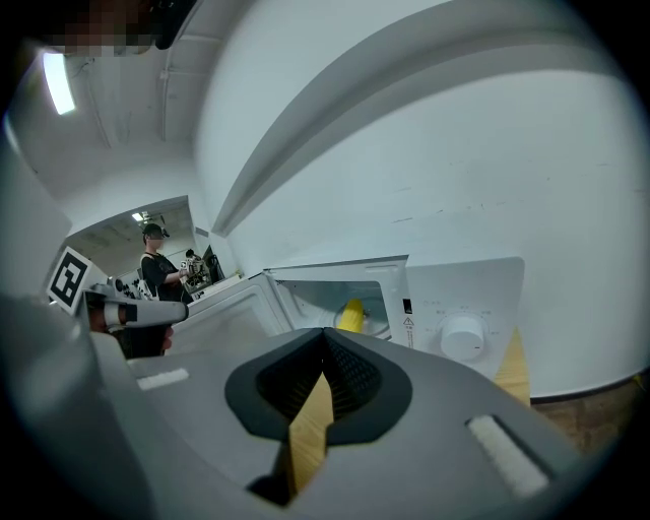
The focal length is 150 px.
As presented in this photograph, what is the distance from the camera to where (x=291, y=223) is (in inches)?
33.48

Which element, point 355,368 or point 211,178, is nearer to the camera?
point 355,368

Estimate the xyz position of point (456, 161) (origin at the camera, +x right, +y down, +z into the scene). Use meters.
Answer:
(0.358, -0.259, 0.303)

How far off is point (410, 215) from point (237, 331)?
23.47 inches

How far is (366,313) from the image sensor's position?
0.41 metres

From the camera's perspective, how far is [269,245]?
3.655 ft

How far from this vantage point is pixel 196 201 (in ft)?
5.84

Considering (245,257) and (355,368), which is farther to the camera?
(245,257)

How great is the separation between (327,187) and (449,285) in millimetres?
603

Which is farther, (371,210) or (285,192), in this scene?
(285,192)

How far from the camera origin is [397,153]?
399 mm

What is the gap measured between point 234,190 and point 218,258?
1406 mm

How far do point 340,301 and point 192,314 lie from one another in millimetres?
430

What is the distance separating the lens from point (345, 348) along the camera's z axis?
81 mm

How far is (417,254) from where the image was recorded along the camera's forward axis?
0.14 m

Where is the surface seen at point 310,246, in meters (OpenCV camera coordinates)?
(-0.081, -0.056, 0.815)

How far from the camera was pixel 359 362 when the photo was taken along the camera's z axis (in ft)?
0.24
